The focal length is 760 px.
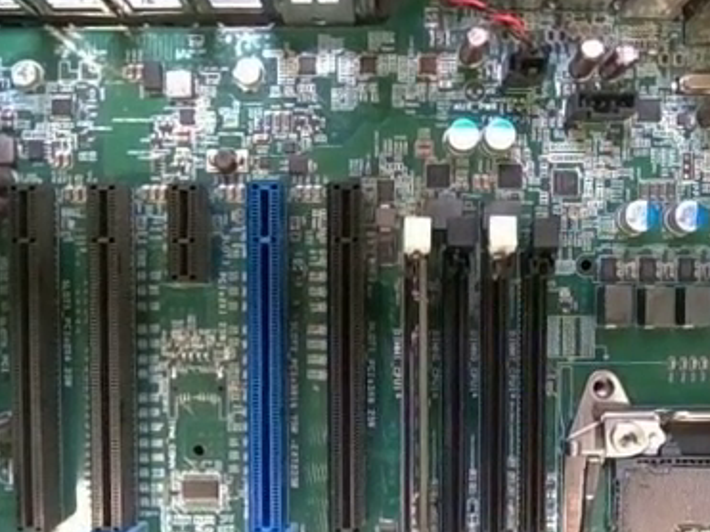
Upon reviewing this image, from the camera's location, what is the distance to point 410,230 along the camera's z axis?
18.2 cm

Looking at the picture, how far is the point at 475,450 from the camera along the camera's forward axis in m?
0.194

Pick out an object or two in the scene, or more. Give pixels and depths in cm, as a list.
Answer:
- ram [418, 389]: 19.6 cm

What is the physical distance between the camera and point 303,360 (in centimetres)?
20.0

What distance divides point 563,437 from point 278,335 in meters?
0.080

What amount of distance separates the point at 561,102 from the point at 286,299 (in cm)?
8.9

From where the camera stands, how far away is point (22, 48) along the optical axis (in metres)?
0.208

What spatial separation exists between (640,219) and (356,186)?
72 mm

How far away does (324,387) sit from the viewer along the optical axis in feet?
0.653

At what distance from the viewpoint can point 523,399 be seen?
0.637 ft

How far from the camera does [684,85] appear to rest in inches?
7.84

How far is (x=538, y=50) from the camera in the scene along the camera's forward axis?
0.183 metres

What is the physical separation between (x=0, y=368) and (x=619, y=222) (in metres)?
0.169

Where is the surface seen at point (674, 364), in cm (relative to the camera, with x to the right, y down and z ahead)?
(8.5, 2.6, 19.4)

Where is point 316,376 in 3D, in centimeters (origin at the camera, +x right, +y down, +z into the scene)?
(-1.0, 2.9, 19.9)
